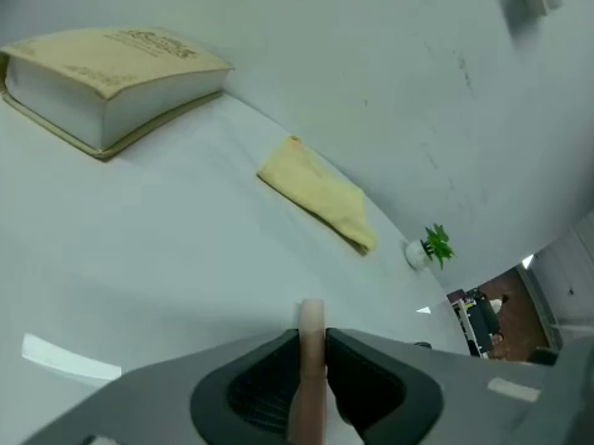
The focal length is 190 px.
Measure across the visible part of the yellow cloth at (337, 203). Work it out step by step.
Physical size ≈ 16.7 cm
Endpoints: (273, 153), (375, 234)
Size in the image = √((375 - 273)² + (234 - 153)²) = 130 px
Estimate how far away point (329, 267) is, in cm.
18.4
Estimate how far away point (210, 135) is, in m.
0.162
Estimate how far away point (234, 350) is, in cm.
7.9
